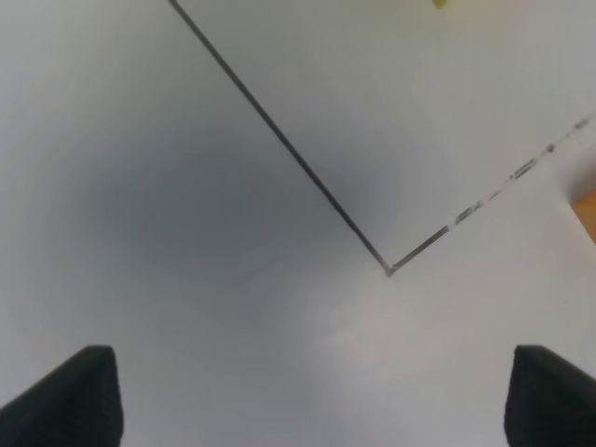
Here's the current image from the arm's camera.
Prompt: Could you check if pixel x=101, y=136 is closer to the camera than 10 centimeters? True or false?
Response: False.

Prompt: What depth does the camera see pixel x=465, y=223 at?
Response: ~29.0 centimeters.

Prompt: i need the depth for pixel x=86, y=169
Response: ~28.3 centimeters.

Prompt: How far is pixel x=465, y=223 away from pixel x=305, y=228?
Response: ~8.1 centimeters.

